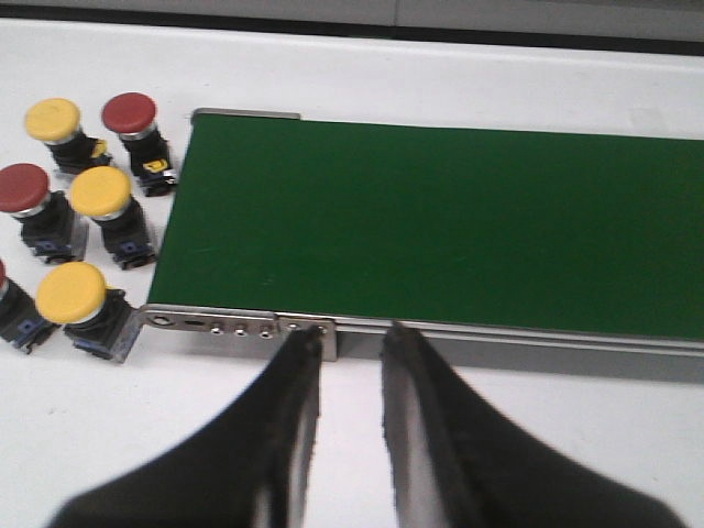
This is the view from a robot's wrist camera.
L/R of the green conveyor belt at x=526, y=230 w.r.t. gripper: right
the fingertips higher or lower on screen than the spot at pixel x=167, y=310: lower
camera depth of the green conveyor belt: 0.346 m
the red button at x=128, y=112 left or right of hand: left
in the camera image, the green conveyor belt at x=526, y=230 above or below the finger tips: above
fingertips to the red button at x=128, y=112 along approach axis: 0.294 m
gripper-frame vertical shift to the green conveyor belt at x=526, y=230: down by 0.043 m
